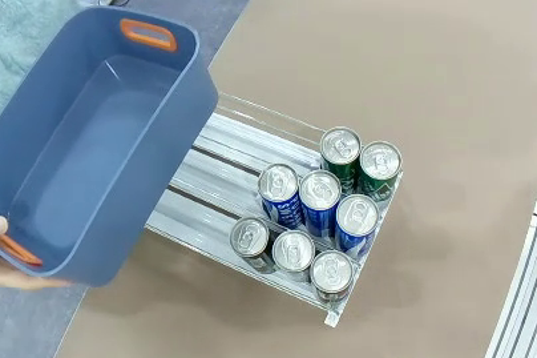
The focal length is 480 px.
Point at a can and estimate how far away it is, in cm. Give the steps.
Position in the image: (318, 217)
Opposite edges: (302, 204), (336, 204)
Apparent span = 336 − 302 = 34 px
Real span ≈ 4.1 cm
Depth = focal length × real span ÷ apparent span = 480 × 4.1 ÷ 34 = 57.9 cm
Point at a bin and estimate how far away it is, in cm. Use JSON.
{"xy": [84, 145], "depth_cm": 58.3}
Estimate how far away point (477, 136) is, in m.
0.71
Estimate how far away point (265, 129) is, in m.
0.76
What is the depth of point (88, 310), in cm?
72.7
